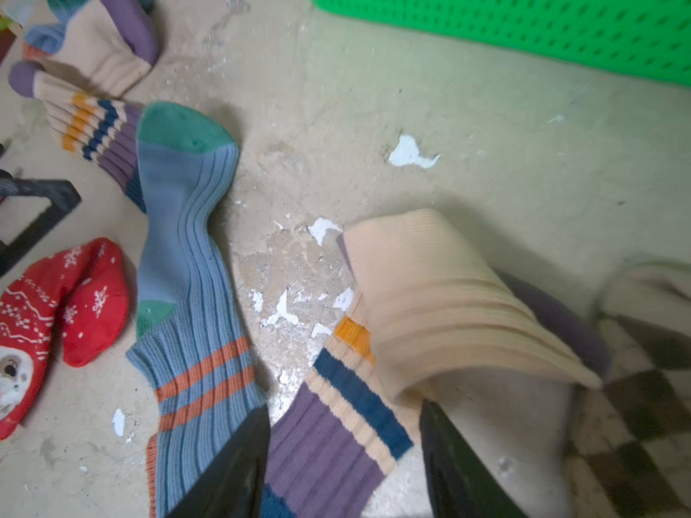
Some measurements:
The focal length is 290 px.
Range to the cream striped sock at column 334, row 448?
0.160 meters.
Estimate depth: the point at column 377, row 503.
0.158 meters.
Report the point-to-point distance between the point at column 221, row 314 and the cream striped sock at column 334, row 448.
0.106 meters.
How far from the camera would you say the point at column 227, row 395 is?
0.176 meters.
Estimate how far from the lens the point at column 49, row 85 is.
0.260 meters.
